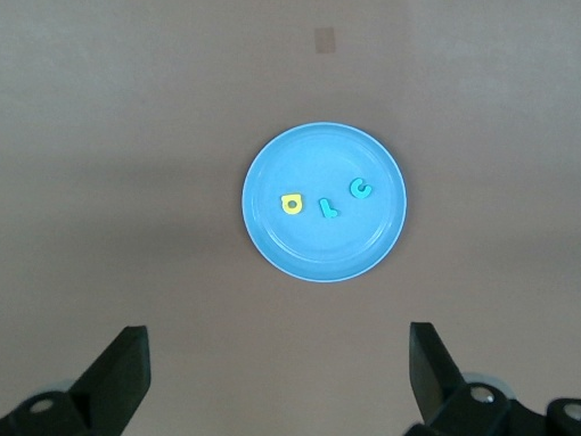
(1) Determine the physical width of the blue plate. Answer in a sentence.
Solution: The blue plate has a width of 19.8cm.
